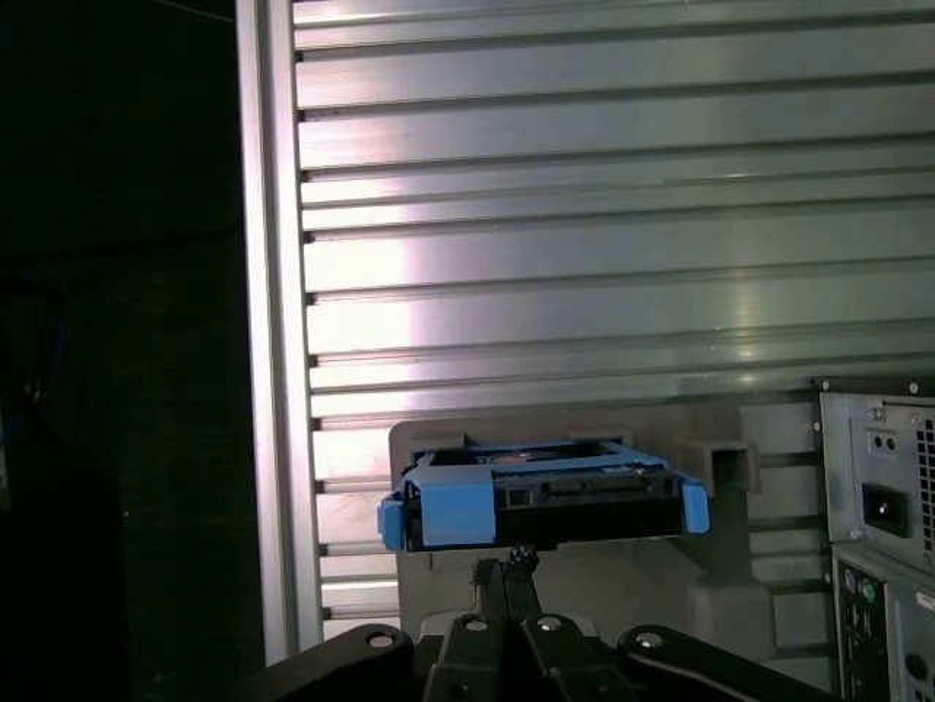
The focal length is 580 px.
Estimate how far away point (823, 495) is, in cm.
35.8
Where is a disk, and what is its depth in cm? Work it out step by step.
Location: (541, 499)
Edge pixels: (379, 504), (704, 487)
Size in pixels = √((704 - 379)² + (504 - 487)²) = 325 px
Actual size ≈ 11.5 cm
Depth = focal length · actual size / size in pixels = 580 · 11.5 / 325 = 20.5 cm
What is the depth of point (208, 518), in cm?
118.5
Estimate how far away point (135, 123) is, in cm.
121.8
